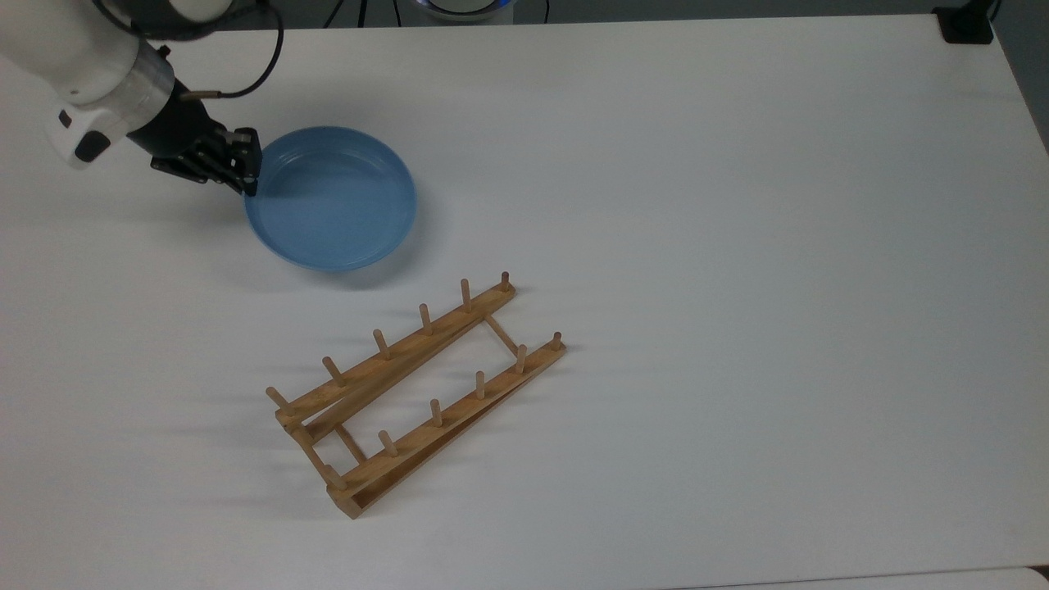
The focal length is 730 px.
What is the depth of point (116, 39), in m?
0.630
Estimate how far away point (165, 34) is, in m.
0.587
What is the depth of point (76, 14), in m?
0.589
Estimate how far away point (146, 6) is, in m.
0.561
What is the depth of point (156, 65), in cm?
66.8
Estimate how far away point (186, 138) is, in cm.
72.4
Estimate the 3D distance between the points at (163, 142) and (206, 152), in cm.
5.5
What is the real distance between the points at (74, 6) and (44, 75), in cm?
6.6
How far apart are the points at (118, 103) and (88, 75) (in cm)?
3.5
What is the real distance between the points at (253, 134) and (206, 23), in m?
0.193
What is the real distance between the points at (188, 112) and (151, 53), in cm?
6.6
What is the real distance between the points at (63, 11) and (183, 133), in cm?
15.7
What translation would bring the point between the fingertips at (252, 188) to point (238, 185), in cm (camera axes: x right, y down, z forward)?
-0.9, -0.1, -1.8
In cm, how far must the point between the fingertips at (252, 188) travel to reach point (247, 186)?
2.6
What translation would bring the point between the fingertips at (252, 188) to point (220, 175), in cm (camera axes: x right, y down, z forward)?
-1.9, -0.8, -4.6
